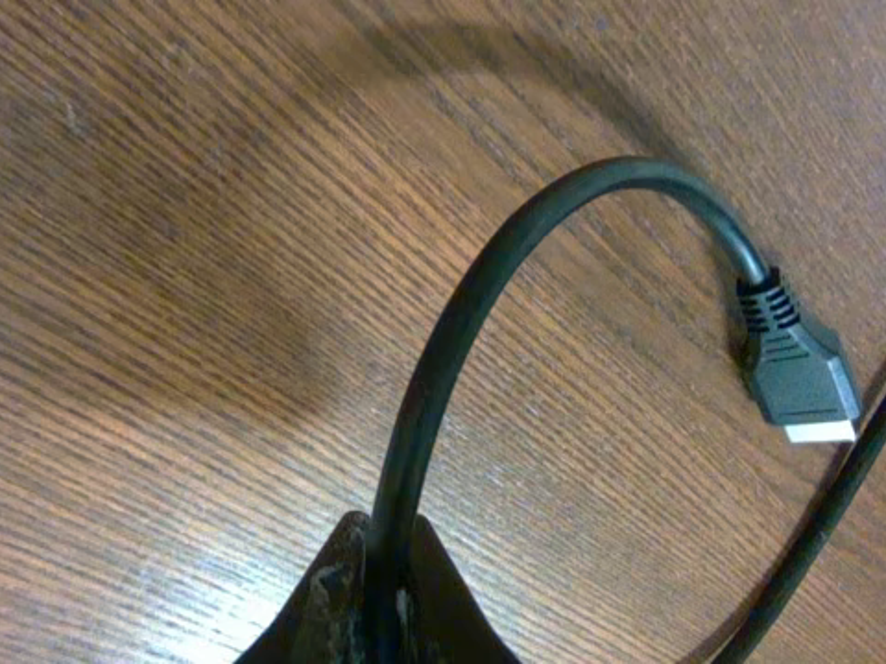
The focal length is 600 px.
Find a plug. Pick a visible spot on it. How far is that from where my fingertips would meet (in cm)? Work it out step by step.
Where the fingertips would meet: pixel (390, 545), depth ≈ 9.5 cm
Plug: pixel (798, 375), depth ≈ 14.9 cm
Forward = object depth − fingertip depth = 14.9 − 9.5 = 5.4 cm
Right of the fingertips ≈ 10.2 cm
Down from the fingertips ≈ -2.3 cm
Straight-line distance = √(forward² + right² + down²) = √(5.4² + 10.2² + (-2.3)²) = 11.8 cm
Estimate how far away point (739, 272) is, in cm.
14.1
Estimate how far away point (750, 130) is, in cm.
13.6
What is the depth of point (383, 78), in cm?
10.2
